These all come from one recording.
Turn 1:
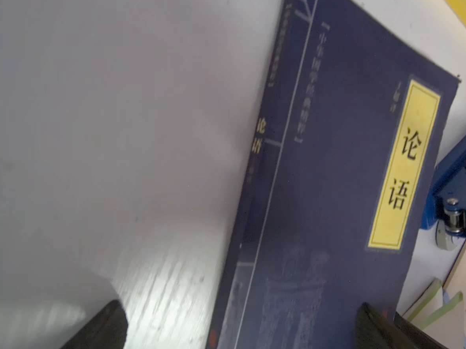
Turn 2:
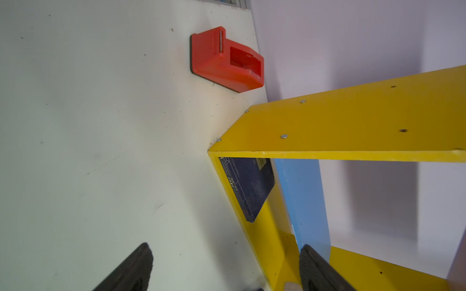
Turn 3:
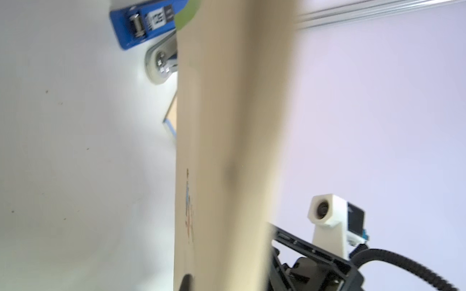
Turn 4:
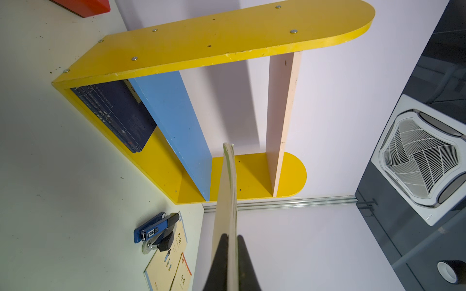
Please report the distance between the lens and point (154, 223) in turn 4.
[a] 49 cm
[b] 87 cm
[a]
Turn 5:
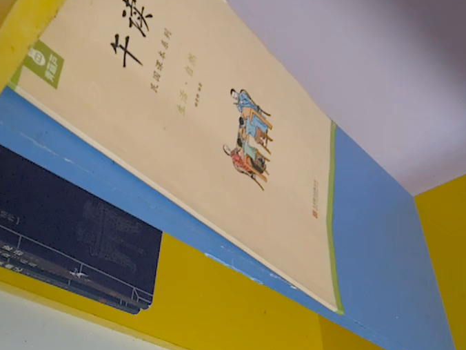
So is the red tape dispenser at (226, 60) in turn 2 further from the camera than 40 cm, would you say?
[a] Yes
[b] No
[b]
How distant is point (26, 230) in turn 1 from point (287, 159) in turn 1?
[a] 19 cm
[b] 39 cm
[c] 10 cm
[c]
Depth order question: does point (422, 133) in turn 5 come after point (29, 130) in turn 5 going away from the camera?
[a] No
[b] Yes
[b]
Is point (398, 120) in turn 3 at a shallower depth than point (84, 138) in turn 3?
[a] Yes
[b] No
[b]
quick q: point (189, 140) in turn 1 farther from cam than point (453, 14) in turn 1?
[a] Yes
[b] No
[b]
